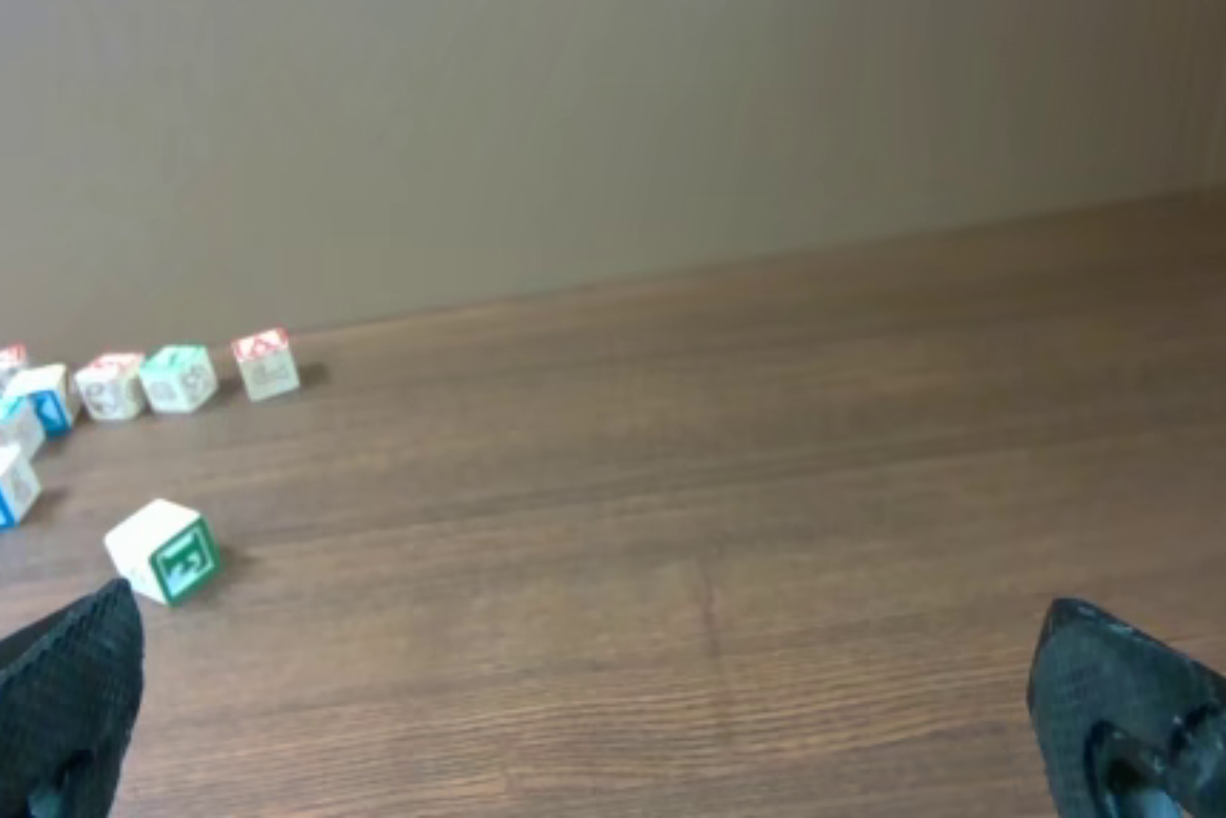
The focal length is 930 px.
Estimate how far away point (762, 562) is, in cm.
36.9
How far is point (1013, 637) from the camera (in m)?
0.32
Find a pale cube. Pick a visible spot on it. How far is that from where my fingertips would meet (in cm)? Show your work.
Where the fingertips would meet: pixel (584, 642), depth ≈ 9.5 cm
Pale cube: pixel (161, 545), depth ≈ 38.7 cm
Ahead = object depth - fingertip depth = 38.7 - 9.5 = 29.2 cm
Right of the fingertips ≈ -17.9 cm
Down from the fingertips ≈ 6.7 cm
Distance = sqrt(ahead^2 + right^2 + down^2) = sqrt(29.2^2 + (-17.9)^2 + 6.7^2) = 34.9 cm
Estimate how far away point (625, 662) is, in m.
0.33
